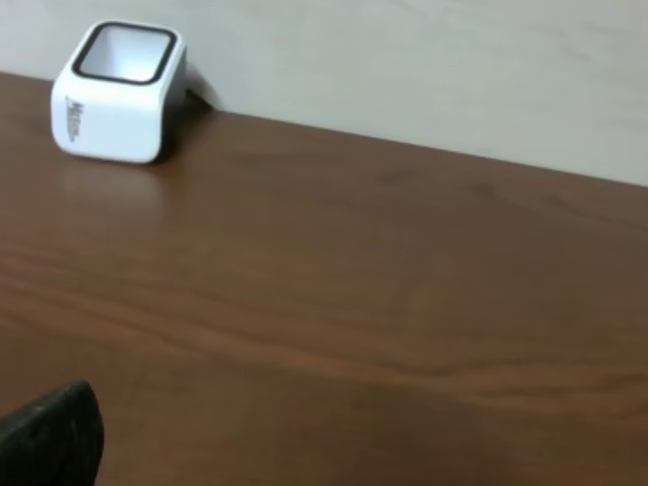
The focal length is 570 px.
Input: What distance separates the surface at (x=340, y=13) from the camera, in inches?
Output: 21.2 in.
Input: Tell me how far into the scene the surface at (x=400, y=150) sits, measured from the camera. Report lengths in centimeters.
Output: 58.5 cm.
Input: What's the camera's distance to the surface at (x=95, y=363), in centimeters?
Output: 32.2 cm.
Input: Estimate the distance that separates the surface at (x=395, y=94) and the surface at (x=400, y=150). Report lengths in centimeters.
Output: 5.7 cm.
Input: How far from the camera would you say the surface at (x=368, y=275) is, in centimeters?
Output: 40.7 cm.
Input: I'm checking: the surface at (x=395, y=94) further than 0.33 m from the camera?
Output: Yes.
